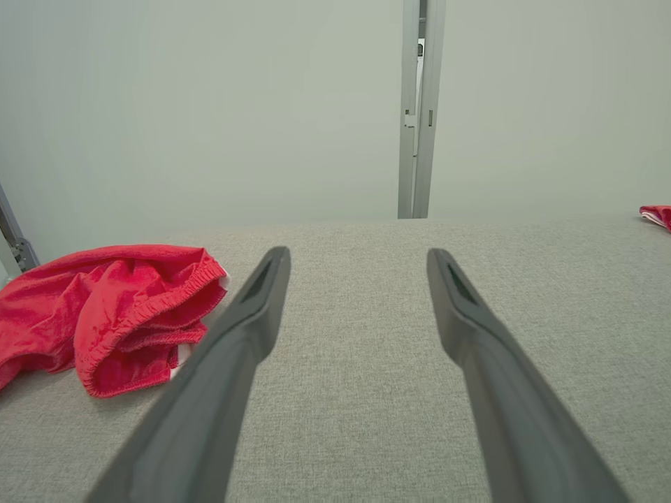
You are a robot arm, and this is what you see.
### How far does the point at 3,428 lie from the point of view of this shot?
25.1 cm

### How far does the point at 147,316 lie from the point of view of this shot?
25.9 cm

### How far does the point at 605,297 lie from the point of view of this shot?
33.0 cm

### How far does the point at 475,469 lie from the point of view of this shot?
21.2 cm

